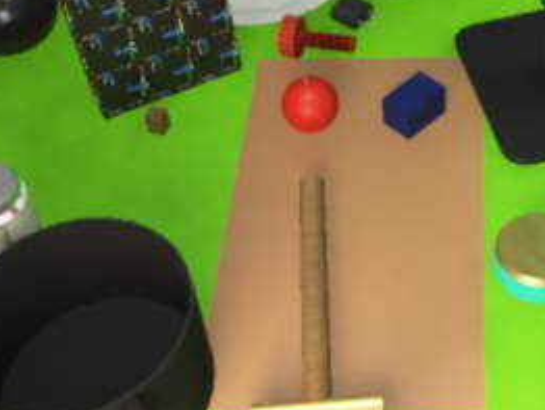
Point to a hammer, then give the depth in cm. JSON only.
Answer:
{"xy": [315, 342], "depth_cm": 96.8}

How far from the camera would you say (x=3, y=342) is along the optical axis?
3.302ft

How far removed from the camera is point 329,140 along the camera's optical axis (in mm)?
1158

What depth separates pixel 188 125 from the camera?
1203 mm

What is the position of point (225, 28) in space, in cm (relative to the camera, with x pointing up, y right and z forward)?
(19.3, -5.1, 120.0)

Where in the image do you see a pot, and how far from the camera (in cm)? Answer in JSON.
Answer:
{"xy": [88, 348], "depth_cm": 102.6}

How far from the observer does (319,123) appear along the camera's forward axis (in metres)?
1.138

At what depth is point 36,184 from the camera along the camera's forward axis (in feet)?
3.865

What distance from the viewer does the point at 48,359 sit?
1.025 m

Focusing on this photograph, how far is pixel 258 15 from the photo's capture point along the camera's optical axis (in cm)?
128.9

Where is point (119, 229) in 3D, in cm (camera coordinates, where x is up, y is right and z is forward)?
(-2.1, -13.3, 98.1)

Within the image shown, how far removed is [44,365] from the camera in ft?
3.349
